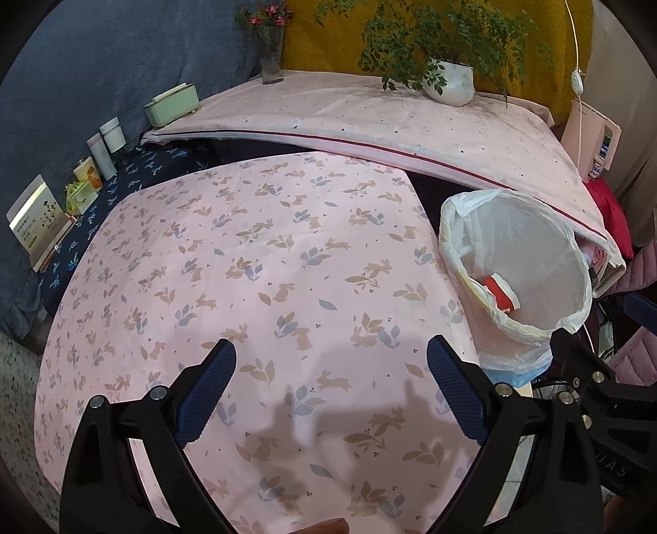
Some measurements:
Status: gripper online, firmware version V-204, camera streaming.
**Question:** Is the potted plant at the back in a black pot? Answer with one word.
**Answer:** No

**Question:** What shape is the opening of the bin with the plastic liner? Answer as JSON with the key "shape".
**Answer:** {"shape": "round"}

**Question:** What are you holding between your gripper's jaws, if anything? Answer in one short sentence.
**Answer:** I am not holding anything.

**Question:** I'd like to know how much farther pixel (188, 153) is than pixel (535, 266) from where the camera is. Measure in centimetres. A rough figure will do.
**Answer:** 30

**Question:** Farther one, the pink tablecloth at pixel (246, 266) or pixel (417, 94)?
**Answer:** pixel (417, 94)

**Question:** Based on this photo, what's the distance between pixel (188, 153) and the pink tablecloth at pixel (246, 266) in centimetres? A rough figure will do.
**Answer:** 60

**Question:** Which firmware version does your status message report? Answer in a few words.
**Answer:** Version V-204

